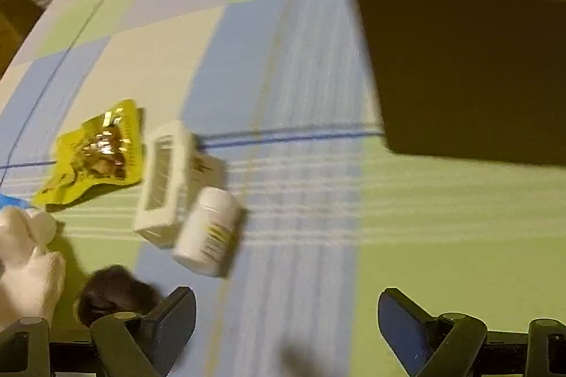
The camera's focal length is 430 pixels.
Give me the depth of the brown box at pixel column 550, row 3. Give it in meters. 0.125 m
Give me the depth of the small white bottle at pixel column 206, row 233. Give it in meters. 0.240 m
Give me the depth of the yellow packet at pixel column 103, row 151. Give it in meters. 0.317 m
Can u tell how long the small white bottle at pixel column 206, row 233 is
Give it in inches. 2.0 in
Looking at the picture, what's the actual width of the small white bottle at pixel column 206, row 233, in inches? 1.2 in
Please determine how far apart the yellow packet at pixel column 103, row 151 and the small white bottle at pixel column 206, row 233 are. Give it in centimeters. 13.9 cm
